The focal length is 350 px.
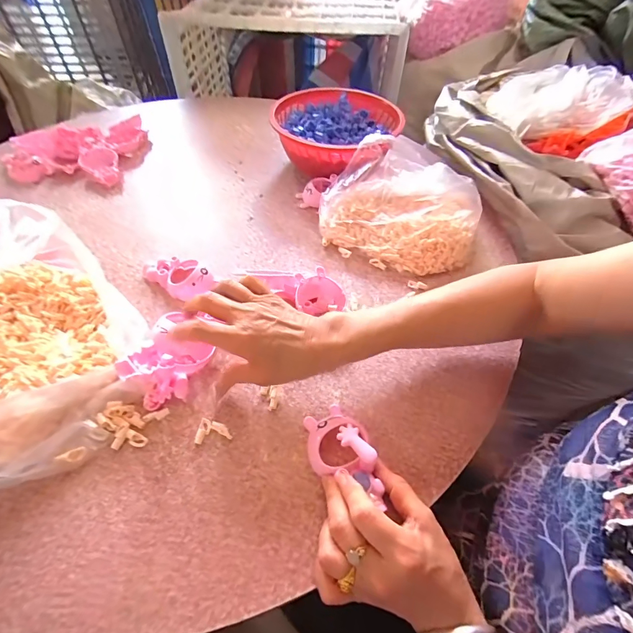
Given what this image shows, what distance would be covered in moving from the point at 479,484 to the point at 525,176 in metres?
0.600

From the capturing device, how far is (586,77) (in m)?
0.742

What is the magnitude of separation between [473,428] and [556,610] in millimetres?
148

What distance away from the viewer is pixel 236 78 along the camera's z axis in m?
1.304

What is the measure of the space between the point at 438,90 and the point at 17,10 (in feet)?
5.295

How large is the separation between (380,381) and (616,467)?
0.664 ft

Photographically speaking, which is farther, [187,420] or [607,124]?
[607,124]

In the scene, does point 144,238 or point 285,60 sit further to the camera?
point 285,60

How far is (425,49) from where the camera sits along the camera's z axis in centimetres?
102.6

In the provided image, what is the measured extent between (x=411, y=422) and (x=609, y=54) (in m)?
1.128

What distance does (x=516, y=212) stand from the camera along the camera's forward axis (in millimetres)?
524

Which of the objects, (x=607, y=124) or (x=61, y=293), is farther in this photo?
(x=607, y=124)

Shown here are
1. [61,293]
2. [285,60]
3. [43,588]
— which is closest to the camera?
[43,588]

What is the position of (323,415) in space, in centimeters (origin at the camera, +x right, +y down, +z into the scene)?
(0.7, 10.0, 35.3)

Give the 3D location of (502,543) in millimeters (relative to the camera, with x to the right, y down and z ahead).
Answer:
(151, 185, 283)

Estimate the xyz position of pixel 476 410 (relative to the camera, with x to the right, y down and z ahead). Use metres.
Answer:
(0.165, 0.097, 0.360)

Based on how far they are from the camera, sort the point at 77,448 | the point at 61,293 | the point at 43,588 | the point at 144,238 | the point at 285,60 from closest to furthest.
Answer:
1. the point at 43,588
2. the point at 77,448
3. the point at 61,293
4. the point at 144,238
5. the point at 285,60

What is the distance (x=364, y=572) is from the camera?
249mm

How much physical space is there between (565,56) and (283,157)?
0.799 meters

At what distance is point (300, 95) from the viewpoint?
0.664m

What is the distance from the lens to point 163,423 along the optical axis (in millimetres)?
342

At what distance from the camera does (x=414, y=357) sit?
0.400m

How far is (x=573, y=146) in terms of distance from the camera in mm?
665
